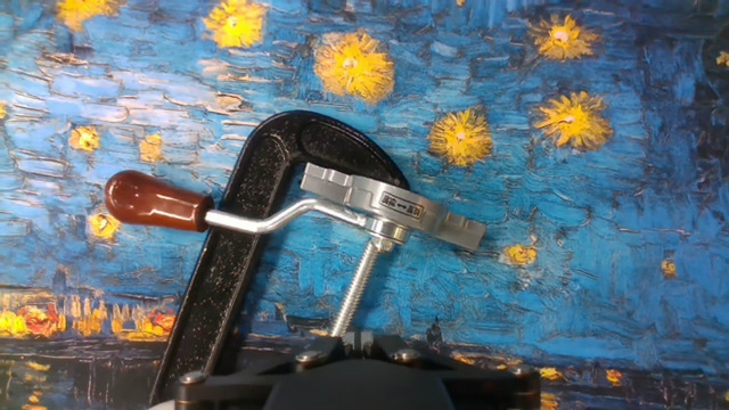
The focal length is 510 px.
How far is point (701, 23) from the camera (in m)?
0.434
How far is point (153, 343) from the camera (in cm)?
42.1
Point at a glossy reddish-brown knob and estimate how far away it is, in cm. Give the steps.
Location: (145, 203)
Edge pixels: (105, 190), (204, 216)
Apparent span = sqrt((204 - 105)^2 + (216 - 190)^2) = 102 px
Physical span ≈ 7.5 cm
Distance from the camera = focal length * physical span / apparent span = 510 * 7.5 / 102 = 37.5 cm
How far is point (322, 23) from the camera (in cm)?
43.0
